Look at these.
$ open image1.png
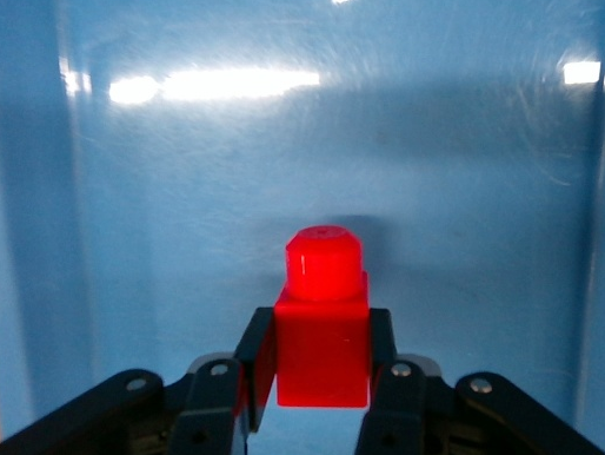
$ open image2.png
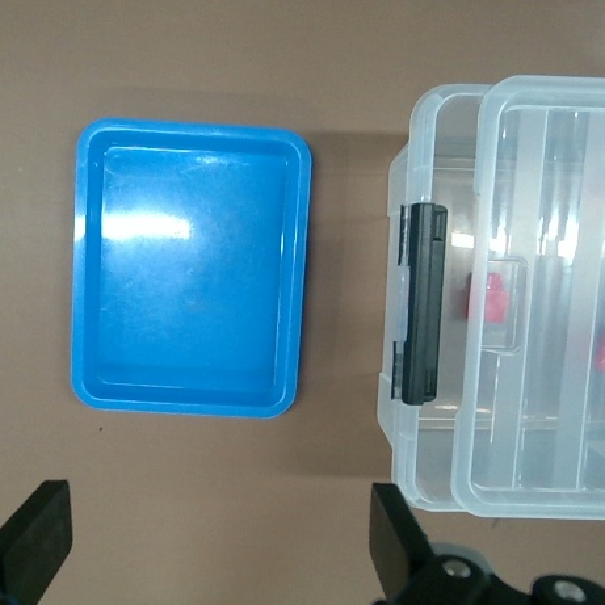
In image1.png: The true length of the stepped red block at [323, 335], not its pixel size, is 59 mm.
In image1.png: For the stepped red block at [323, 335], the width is 30 mm.
